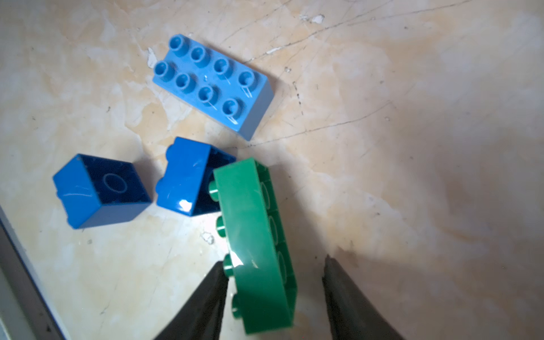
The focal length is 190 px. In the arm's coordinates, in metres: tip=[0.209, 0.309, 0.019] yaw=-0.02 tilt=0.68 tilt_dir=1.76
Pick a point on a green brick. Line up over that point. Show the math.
Green brick: at (255, 244)
Going straight down, the gripper lands at: (275, 275)
Gap right in the image ≈ -0.004 m
Gap up in the image ≈ 0.017 m
Image right, in the arm's axes = (cos(yaw), sin(yaw)) = (cos(-0.02), sin(-0.02)) = (1.000, -0.020)
Image up, in the arm's axes = (-sin(yaw), cos(yaw)) = (0.020, 1.000)
Move = gap right × image right + gap up × image up = -0.004 × (1.000, -0.020) + 0.017 × (0.020, 1.000) = (-0.004, 0.017) m
Goal = tip + move = (0.209, 0.309) + (-0.004, 0.017) = (0.205, 0.326) m
Length of the move = √((-0.004)² + 0.017²) = 0.017 m
Already lined up (within 0.02 m)? 0.017 < 0.02, so yes
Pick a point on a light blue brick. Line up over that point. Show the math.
Light blue brick: at (212, 84)
Going straight down, the gripper lands at: (275, 275)
Gap right in the image ≈ -0.034 m
Gap up in the image ≈ 0.095 m
Image right, in the arm's axes = (cos(yaw), sin(yaw)) = (cos(-0.02), sin(-0.02)) = (1.000, -0.020)
Image up, in the arm's axes = (-sin(yaw), cos(yaw)) = (0.020, 1.000)
Move = gap right × image right + gap up × image up = -0.034 × (1.000, -0.020) + 0.095 × (0.020, 1.000) = (-0.032, 0.096) m
Goal = tip + move = (0.209, 0.309) + (-0.032, 0.096) = (0.177, 0.405) m
Length of the move = √((-0.032)² + 0.096²) = 0.101 m
Already lined up (within 0.02 m)? 0.101 ≥ 0.02, so no
